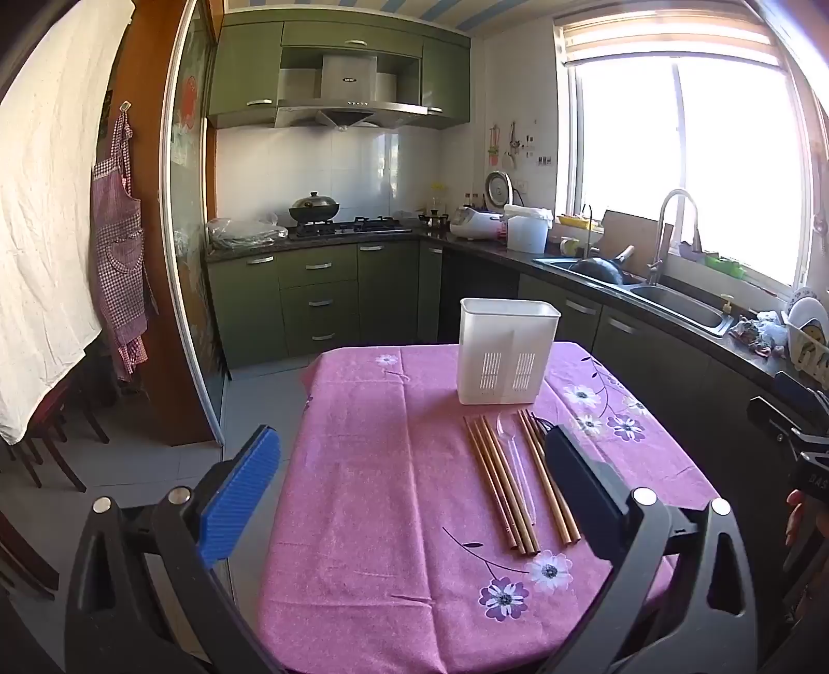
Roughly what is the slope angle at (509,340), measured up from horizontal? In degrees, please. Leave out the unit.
88

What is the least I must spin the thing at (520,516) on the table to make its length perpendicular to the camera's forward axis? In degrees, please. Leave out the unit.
85

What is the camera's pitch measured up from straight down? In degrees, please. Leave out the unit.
65

